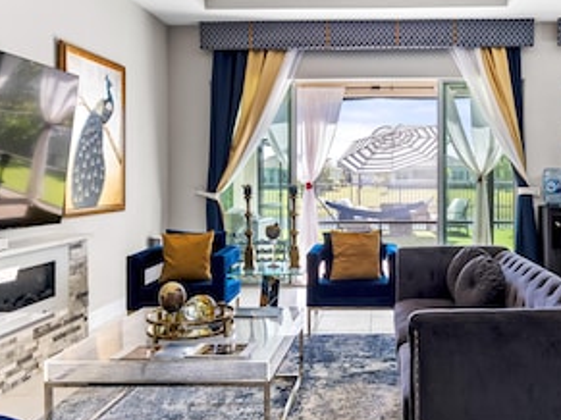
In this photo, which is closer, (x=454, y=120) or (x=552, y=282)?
(x=552, y=282)

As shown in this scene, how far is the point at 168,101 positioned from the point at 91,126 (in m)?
1.67

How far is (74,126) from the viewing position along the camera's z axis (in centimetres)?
450

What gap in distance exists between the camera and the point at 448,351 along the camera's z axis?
189cm

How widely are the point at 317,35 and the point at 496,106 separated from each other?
1927 mm

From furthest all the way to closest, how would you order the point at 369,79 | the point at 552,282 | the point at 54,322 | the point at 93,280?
the point at 369,79 > the point at 93,280 > the point at 54,322 > the point at 552,282

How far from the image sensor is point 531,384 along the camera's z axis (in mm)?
1850

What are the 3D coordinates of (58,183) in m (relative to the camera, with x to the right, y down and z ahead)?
(-1.38, -0.18, 4.08)

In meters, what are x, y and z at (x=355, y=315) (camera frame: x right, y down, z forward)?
(0.66, 0.89, 5.14)

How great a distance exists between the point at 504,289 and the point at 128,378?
175cm

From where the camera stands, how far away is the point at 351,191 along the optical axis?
6.74 m

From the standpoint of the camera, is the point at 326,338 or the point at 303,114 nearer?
the point at 326,338

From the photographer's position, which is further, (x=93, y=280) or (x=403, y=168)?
(x=403, y=168)

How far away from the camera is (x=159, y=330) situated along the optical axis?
313cm

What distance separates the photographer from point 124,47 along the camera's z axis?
5.31 meters

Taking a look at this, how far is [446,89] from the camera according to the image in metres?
6.01

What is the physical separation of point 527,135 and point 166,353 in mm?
4384

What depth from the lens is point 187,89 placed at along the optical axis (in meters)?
6.34

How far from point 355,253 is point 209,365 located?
1.94 meters

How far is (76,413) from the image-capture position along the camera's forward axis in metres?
3.23

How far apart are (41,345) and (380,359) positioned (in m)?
2.00

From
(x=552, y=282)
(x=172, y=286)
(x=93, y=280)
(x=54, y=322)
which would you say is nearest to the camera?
(x=552, y=282)

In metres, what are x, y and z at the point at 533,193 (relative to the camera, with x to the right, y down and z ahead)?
(2.54, -0.16, 5.71)
